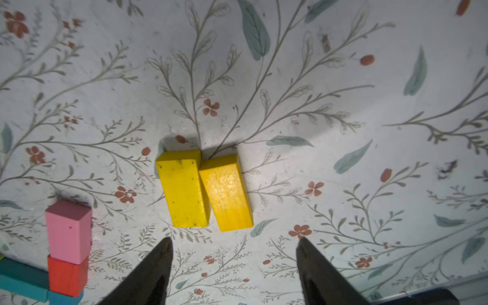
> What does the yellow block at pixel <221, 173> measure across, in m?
0.029
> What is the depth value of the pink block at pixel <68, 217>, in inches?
5.8
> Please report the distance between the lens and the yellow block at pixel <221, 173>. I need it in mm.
125
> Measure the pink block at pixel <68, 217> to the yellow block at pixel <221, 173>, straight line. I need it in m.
0.141
